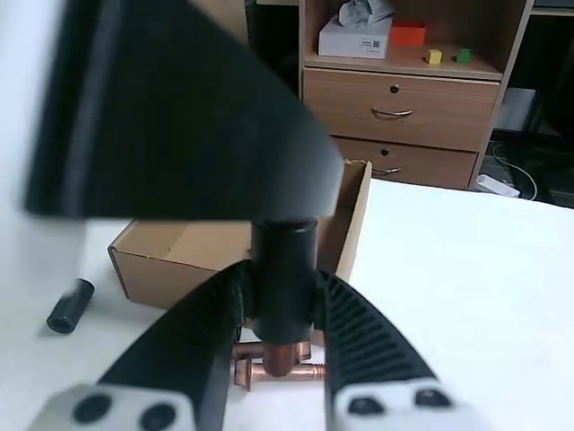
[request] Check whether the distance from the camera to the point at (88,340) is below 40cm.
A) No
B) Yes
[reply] B
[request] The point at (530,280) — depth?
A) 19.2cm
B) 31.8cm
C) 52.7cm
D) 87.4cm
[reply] B
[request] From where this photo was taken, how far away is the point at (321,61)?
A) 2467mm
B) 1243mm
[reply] B
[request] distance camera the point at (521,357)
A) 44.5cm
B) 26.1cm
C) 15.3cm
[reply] B
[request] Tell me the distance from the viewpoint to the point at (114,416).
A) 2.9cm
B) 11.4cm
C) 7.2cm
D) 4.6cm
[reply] C
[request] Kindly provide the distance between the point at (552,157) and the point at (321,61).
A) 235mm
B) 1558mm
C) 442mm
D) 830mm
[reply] B
